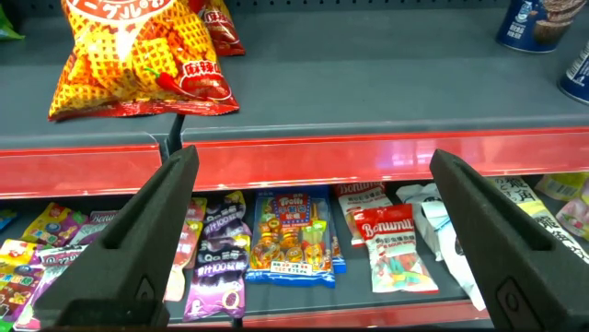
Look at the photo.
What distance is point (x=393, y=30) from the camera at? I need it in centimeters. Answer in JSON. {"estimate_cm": 40.1}
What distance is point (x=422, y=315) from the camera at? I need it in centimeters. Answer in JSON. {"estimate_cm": 53.3}
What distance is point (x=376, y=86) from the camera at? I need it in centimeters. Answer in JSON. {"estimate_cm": 29.6}
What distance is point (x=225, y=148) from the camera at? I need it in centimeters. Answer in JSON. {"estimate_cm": 23.0}
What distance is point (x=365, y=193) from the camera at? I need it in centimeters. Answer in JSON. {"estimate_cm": 67.7}
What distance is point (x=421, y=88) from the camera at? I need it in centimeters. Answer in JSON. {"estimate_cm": 29.5}
